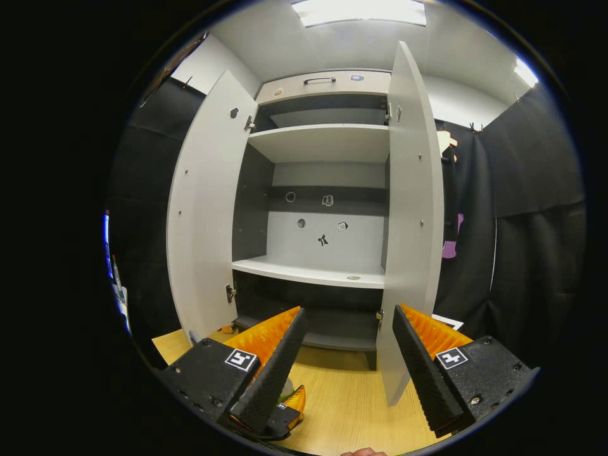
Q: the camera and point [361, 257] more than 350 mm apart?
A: yes
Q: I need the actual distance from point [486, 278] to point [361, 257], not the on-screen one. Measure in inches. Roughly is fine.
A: 32 in
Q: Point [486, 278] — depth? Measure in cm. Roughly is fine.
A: 66 cm
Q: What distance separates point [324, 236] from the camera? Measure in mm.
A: 787 mm
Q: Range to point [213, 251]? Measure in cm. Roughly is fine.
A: 51 cm
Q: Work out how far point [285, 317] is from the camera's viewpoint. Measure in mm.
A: 130 mm
